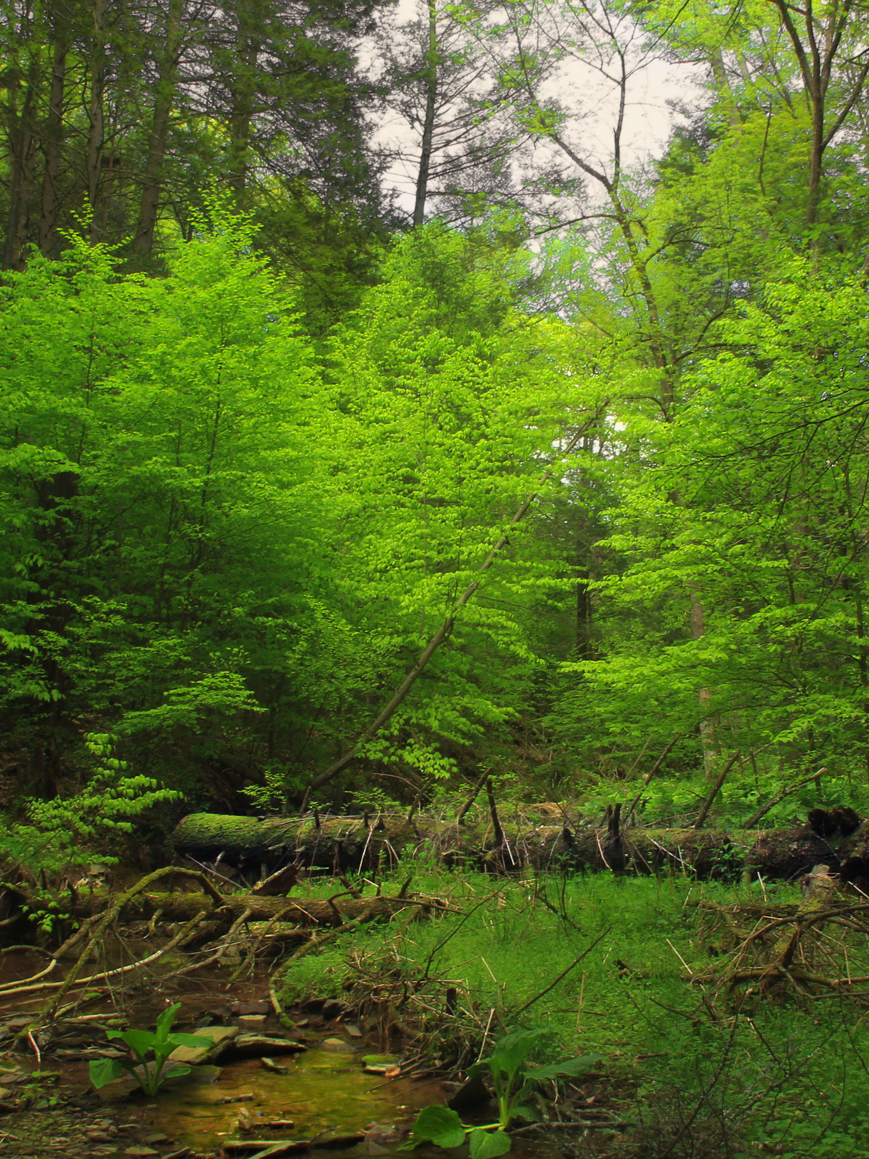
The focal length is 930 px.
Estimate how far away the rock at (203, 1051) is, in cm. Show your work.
Edges: (169, 1057), (238, 1029)
Real size ≈ 35.5 cm
Size in the image = √((238 − 169)² + (1057 − 1029)²) = 74 px
Distance from the camera = focal length × real size / size in the image = 930 × 35.5 / 74 = 446.1 cm
